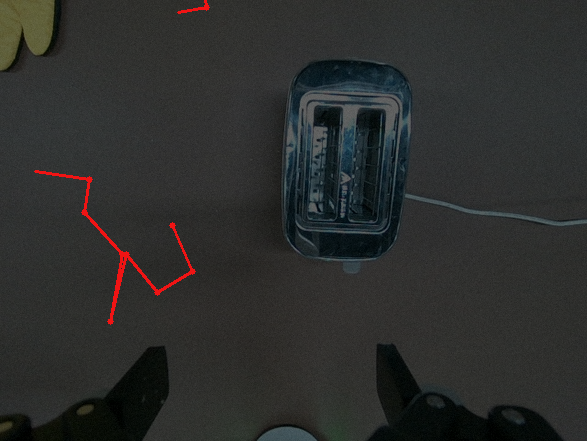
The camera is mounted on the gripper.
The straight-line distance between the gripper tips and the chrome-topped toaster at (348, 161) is 0.315 metres.
